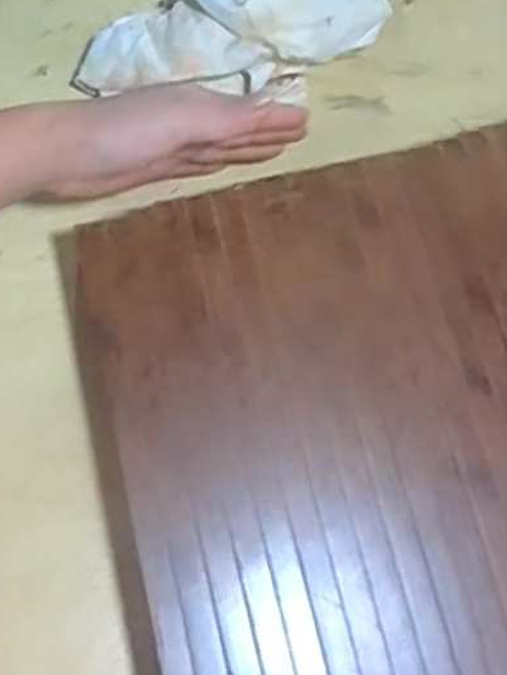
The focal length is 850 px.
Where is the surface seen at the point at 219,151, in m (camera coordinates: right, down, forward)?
(-0.021, -0.115, 0.514)

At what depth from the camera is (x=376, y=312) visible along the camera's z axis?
48.6cm

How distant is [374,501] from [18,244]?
264mm

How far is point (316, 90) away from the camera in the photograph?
580 millimetres

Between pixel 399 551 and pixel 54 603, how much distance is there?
189 millimetres

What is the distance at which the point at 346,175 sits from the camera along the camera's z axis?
0.506 m

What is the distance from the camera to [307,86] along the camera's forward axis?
57.8 cm

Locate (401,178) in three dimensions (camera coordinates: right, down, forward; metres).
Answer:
(0.086, -0.096, 0.509)

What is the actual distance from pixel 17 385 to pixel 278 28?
27.6 cm

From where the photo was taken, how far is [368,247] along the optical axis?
496 mm

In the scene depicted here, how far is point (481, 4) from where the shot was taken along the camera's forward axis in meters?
0.620

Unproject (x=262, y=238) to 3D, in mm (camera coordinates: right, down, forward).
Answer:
(4, -58, 489)

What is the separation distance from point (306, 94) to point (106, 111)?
194mm

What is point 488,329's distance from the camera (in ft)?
1.599

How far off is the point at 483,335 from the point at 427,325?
0.098 feet

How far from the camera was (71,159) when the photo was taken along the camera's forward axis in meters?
0.421

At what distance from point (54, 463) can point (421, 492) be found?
20.6 centimetres

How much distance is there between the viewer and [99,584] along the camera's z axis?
479mm
